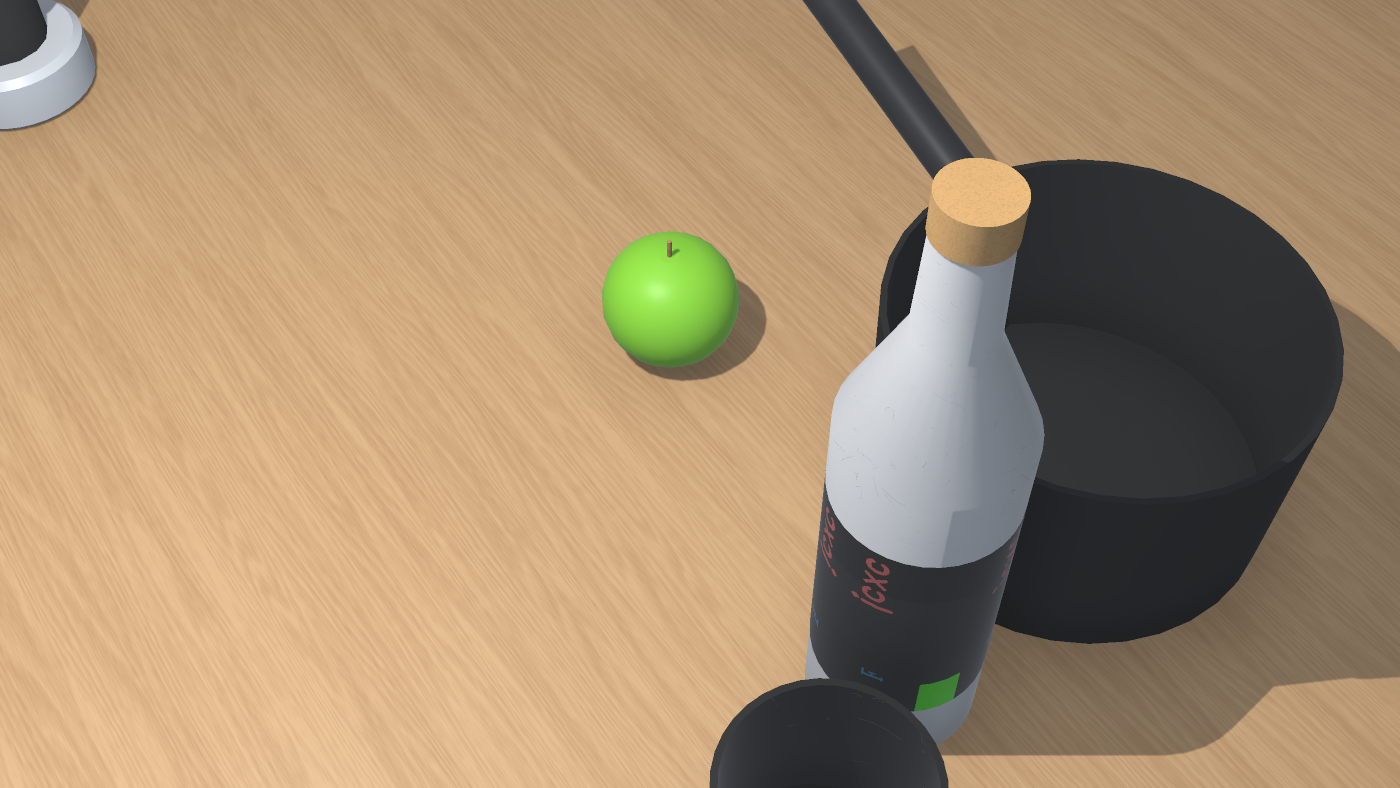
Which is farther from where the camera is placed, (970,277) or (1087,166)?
(1087,166)

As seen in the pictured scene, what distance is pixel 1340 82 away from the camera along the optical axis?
3.207 ft

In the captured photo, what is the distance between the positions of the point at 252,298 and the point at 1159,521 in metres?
0.488

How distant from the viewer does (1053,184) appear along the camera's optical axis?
77.5 cm

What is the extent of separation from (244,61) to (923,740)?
62.5cm

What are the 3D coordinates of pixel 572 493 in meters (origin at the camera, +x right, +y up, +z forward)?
(-0.062, -0.049, 0.787)

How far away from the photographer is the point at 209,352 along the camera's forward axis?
84.3 cm

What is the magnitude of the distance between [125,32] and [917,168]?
0.499 meters

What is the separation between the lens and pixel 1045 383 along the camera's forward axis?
825 mm

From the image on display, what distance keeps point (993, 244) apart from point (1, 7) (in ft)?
2.175

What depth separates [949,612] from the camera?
60.9cm

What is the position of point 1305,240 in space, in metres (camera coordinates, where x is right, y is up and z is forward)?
(0.336, 0.085, 0.894)

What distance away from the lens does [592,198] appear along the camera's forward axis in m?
0.915

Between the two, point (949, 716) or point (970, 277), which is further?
point (949, 716)

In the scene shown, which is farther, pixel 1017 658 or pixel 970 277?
pixel 1017 658

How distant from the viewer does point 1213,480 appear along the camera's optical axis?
0.787m

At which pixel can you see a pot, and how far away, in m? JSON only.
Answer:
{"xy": [1131, 372], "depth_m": 0.830}

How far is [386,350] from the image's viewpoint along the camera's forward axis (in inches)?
33.22
